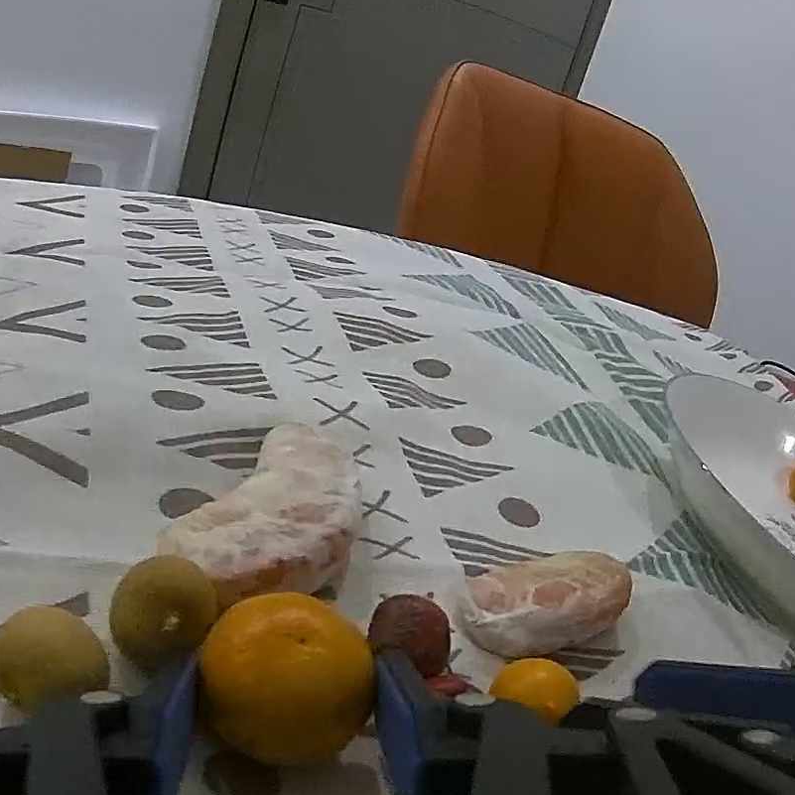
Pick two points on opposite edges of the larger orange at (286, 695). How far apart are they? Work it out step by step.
Actual size ≈ 3.6 cm
Edges: (286, 593), (286, 765)
Size in pixels = 765 - 593 = 172 px
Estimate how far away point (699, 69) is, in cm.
113.7
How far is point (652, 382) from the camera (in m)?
0.41
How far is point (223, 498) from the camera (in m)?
0.22
